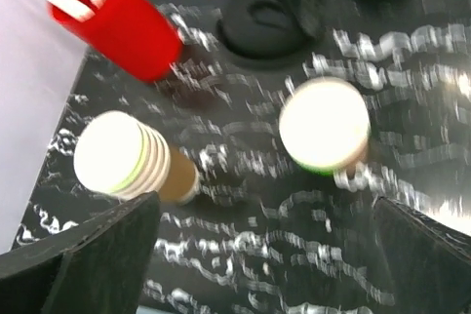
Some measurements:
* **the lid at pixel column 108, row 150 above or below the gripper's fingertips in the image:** Above.
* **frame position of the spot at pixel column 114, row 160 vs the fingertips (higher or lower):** Higher.
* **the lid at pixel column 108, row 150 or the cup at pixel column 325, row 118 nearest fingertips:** The cup.
